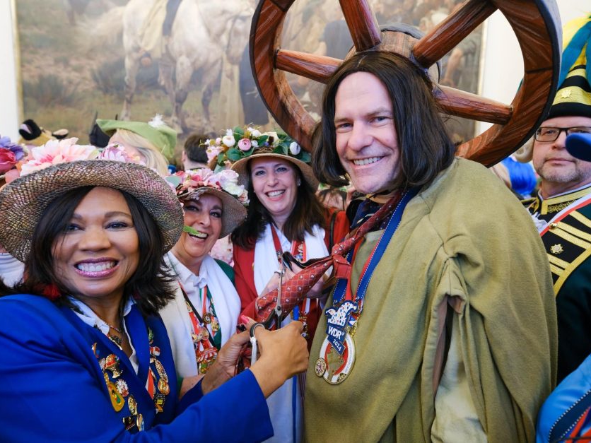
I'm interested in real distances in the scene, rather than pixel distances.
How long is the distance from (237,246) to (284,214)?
0.42 meters

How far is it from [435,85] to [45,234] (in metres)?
1.43

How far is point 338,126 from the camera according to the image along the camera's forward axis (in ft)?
4.97

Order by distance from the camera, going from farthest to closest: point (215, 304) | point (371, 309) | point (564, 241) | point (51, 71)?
point (51, 71) > point (215, 304) > point (564, 241) > point (371, 309)

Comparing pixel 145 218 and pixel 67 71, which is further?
pixel 67 71

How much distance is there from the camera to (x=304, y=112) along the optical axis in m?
1.91

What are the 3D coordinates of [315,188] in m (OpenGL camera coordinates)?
(0.15, 0.24, -3.05)

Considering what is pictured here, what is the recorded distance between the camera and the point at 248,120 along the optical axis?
294 inches

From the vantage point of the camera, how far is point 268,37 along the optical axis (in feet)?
5.36

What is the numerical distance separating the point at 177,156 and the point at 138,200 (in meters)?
6.15

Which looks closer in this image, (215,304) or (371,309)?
(371,309)

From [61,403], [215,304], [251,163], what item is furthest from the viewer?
[251,163]

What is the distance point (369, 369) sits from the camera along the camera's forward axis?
1.21m

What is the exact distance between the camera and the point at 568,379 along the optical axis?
1.12 meters

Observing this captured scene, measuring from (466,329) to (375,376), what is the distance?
1.00 feet

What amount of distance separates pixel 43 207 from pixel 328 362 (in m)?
1.07

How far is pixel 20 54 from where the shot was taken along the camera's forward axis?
635 cm

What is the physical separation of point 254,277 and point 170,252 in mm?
562

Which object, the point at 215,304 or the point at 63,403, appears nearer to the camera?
the point at 63,403

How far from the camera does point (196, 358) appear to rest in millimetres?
2079

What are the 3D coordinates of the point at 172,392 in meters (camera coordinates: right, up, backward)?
(-0.48, -0.66, -1.56)

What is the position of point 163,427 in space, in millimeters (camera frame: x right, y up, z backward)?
(-380, -592, -1163)

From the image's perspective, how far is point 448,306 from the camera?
1.19 meters
